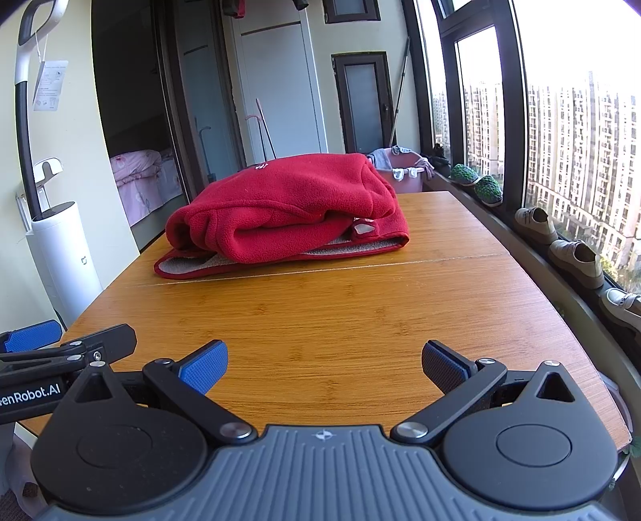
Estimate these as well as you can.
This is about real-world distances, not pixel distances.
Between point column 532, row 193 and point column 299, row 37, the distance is 2131 millimetres.
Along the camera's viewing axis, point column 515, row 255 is 1021 millimetres out.
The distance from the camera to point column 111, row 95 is 2102 millimetres.
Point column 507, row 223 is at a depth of 1131 millimetres.
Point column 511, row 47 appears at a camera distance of 759 millimetres.
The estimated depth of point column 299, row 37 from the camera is 1907 millimetres.
